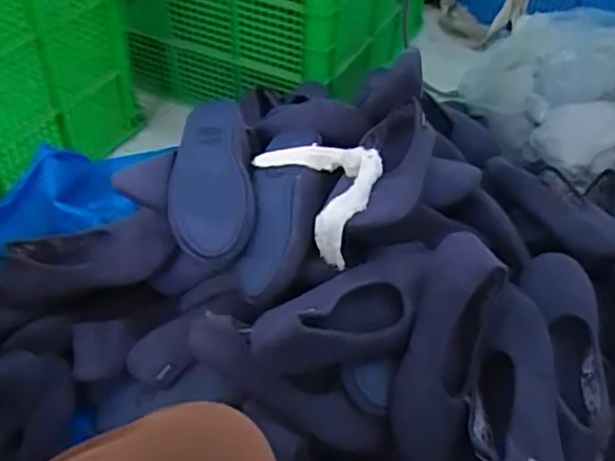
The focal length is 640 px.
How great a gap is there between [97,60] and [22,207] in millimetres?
348

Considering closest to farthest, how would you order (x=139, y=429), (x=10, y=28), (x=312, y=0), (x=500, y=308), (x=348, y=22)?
(x=139, y=429)
(x=500, y=308)
(x=10, y=28)
(x=312, y=0)
(x=348, y=22)

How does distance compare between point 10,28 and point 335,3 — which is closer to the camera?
point 10,28

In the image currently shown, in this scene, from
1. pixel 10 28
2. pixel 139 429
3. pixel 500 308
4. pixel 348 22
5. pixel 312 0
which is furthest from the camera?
pixel 348 22

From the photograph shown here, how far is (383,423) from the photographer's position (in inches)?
27.99

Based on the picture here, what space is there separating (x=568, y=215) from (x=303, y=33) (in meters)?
0.58

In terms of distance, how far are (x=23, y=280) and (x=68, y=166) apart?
0.32 metres

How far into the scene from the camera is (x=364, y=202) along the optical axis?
0.73m

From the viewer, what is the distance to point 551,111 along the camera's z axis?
1203mm

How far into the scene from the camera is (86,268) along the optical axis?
2.843 ft

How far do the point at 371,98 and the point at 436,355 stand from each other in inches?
13.63

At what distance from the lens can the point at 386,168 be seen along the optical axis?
816mm

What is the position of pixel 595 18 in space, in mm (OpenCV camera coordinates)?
(597, -440, 1315)

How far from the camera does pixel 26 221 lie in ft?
3.57

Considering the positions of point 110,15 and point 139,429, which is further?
point 110,15

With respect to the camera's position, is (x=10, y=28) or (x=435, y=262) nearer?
(x=435, y=262)

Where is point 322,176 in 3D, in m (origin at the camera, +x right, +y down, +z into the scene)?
(0.019, -0.069, 0.818)

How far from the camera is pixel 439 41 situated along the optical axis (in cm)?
180.1

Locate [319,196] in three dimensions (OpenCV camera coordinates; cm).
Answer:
(1.5, -4.2, 80.0)

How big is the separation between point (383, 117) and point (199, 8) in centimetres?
62.5

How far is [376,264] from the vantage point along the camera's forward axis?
0.75 m

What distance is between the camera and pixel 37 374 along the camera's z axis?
2.631 feet

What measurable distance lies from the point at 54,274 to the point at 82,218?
22.6 cm
